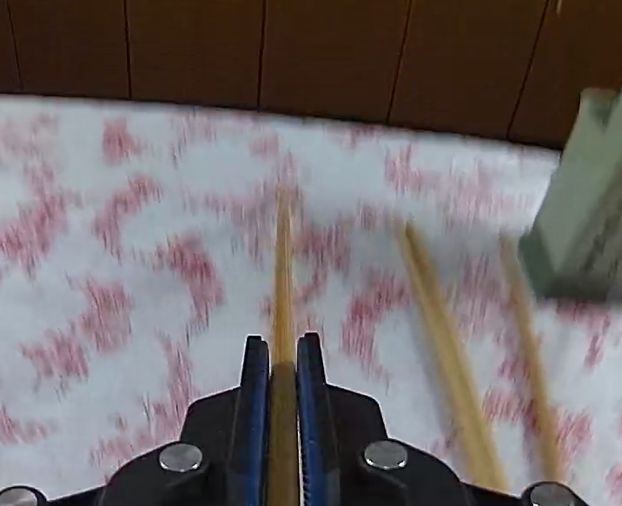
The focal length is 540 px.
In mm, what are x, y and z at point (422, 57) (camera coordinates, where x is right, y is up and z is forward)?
(307, 522, 1362)

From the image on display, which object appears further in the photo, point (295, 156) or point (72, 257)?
point (295, 156)

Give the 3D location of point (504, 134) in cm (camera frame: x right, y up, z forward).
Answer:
(59.0, 35.1, 152.6)

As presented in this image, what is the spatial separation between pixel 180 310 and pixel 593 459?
21.3cm

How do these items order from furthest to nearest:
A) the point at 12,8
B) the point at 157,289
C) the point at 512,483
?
the point at 12,8, the point at 157,289, the point at 512,483

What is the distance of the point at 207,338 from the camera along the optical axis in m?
0.24

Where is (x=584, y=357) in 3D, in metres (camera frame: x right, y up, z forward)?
(0.147, -0.058, 0.259)

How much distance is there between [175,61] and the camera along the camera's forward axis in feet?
4.52

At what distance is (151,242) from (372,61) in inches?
48.55

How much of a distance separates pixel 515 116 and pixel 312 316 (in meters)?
1.43

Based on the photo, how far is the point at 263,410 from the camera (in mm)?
99

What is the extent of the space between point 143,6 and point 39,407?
1316 millimetres

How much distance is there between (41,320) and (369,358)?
15.8 centimetres

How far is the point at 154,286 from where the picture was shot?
0.26 m

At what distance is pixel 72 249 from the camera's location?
0.27 metres

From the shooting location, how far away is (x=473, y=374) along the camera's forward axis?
247 millimetres

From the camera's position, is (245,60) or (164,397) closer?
(164,397)

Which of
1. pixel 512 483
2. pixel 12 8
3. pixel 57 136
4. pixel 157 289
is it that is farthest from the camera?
pixel 12 8

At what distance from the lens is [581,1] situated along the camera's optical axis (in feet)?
3.96

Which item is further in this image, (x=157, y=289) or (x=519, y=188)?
(x=519, y=188)

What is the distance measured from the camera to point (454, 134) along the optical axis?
1.53 m

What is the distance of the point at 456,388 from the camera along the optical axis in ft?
0.78

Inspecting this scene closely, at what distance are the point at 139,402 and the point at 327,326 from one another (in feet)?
0.32
